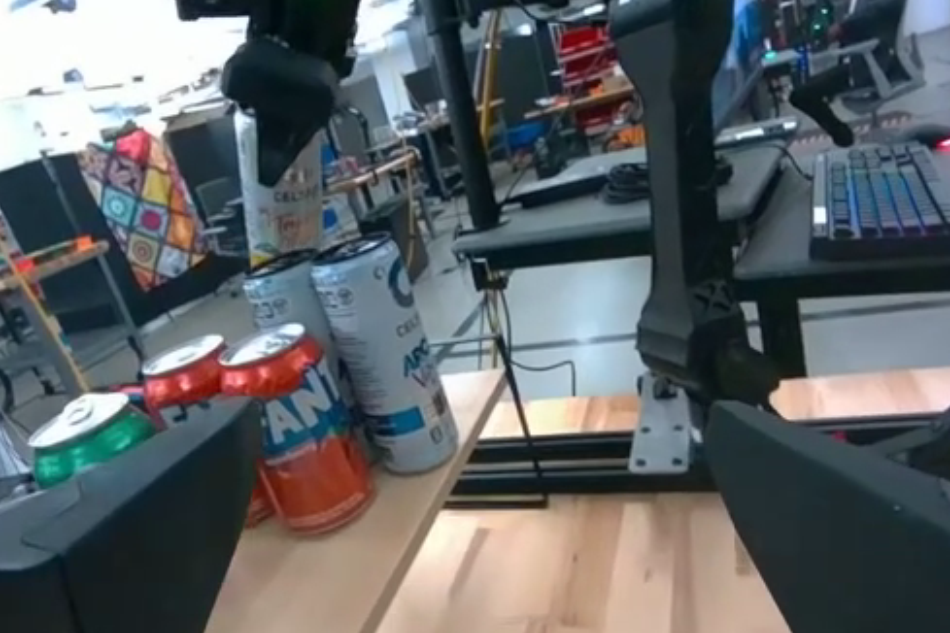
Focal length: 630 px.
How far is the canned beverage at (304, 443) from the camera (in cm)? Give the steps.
Physical span ≈ 12.9 cm
Opposite edges: (258, 332), (338, 526)
Span in pixels = √((338 - 258)² + (526 - 332)²) = 210 px
Depth = focal length · physical span / span in pixels = 630 · 12.9 / 210 = 38.7 cm
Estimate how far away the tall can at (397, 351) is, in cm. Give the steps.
Physical span ≈ 5.1 cm
Opposite edges: (350, 368), (426, 342)
Span in pixels = √((426 - 350)² + (368 - 342)²) = 80 px
Depth = focal length · physical span / span in pixels = 630 · 5.1 / 80 = 40.2 cm
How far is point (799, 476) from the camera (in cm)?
8.3
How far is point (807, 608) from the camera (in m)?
0.083
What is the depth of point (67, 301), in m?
4.253
